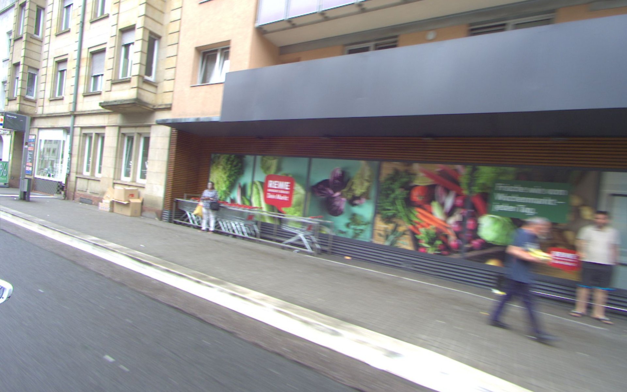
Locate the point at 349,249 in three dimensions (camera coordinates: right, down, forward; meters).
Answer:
(0.94, 1.15, 8.73)

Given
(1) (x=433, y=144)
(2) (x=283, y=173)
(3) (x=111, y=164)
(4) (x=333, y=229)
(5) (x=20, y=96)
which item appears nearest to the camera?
(1) (x=433, y=144)

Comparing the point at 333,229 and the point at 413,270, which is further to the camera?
the point at 333,229

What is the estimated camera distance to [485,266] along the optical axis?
273 inches

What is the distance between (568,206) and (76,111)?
1905 cm

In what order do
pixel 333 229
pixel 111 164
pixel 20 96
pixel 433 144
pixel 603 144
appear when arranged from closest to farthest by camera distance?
pixel 603 144, pixel 433 144, pixel 333 229, pixel 111 164, pixel 20 96

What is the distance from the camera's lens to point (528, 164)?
261 inches

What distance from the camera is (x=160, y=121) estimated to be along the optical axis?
11.6 meters

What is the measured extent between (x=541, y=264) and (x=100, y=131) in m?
16.3

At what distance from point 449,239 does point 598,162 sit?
3.00 metres

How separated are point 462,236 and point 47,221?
11141 mm

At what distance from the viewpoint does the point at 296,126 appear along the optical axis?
835 centimetres

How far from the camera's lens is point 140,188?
12285mm

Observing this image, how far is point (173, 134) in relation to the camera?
11368mm

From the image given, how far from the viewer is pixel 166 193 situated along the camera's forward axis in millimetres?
11410

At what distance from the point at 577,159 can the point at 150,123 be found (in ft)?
41.8

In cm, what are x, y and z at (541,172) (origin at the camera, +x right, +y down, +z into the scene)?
(458, -62, 651)

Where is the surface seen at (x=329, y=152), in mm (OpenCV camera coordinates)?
(405, -1425, 9131)

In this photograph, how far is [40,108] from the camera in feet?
57.2

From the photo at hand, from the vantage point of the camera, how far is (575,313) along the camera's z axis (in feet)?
19.2

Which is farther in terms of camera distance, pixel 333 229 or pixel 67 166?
pixel 67 166

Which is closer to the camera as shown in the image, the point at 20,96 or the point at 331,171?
the point at 331,171

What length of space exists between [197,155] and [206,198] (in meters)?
2.82
